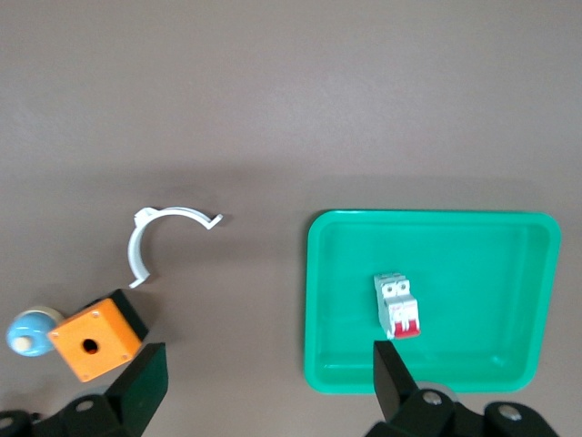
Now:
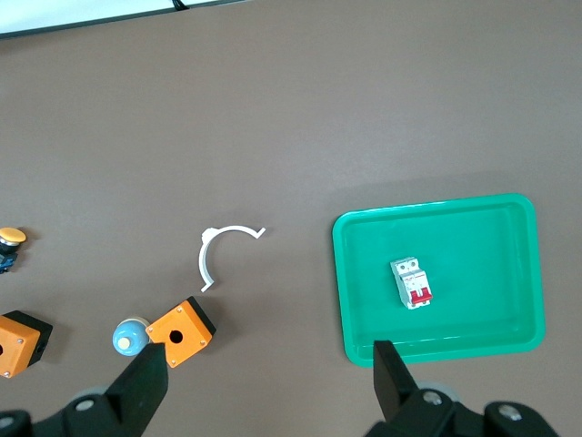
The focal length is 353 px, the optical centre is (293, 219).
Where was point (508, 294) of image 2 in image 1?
[503, 325]
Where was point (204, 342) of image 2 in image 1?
[126, 355]
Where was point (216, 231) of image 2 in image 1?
[155, 213]
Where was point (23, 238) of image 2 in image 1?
out of view
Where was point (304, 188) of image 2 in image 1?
[279, 168]
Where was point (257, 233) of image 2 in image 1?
[210, 222]
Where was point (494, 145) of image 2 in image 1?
[530, 146]
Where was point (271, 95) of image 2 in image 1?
[249, 30]
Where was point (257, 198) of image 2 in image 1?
[215, 174]
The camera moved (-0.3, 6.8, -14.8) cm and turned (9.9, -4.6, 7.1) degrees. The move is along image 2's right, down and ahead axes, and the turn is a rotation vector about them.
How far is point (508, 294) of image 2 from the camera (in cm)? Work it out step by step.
Same point in image 1: (503, 325)
Lens distortion: small
With the camera's turn undone = (503, 325) rotated by (-9.9, 4.6, -7.1) degrees = (577, 371)
Shift in y = 371 − 294 = 77 px
Pixels from centre = 371 − 219 = 152 px
Depth = (focal length × move down − pixels from centre × move ahead) ÷ shift = (353 × 6.8 − 152 × (-14.8)) ÷ 77 = (2400.4 − (-2249.6)) ÷ 77 = 4650 ÷ 77 = 60.4 cm
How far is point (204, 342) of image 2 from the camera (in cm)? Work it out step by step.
Same point in image 1: (126, 355)
Lens distortion: small
With the camera's turn undone = (126, 355) rotated by (-9.9, 4.6, -7.1) degrees = (169, 444)
Shift in y = 444 − 342 = 102 px
Pixels from centre = 444 − 219 = 225 px
Depth = (focal length × move down − pixels from centre × move ahead) ÷ shift = (353 × 6.8 − 225 × (-14.8)) ÷ 102 = (2400.4 − (-3330)) ÷ 102 = 5730.4 ÷ 102 = 56.2 cm
